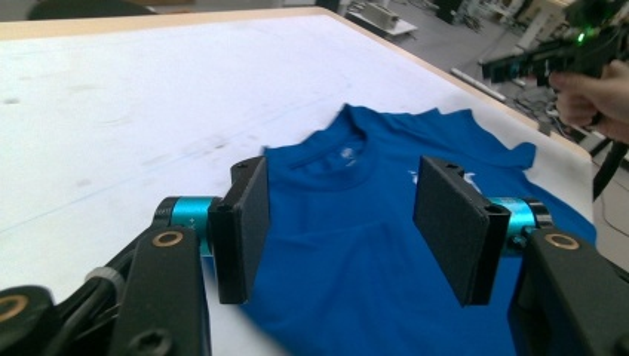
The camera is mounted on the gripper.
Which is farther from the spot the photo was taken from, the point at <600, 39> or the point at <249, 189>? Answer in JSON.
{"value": "point at <600, 39>"}
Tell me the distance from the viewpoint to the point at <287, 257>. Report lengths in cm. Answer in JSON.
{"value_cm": 19.4}
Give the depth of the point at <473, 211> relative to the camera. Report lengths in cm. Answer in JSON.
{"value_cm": 7.7}
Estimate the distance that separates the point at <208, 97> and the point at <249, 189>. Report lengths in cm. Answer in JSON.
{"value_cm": 24.7}
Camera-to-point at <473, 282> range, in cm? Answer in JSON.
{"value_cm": 7.7}
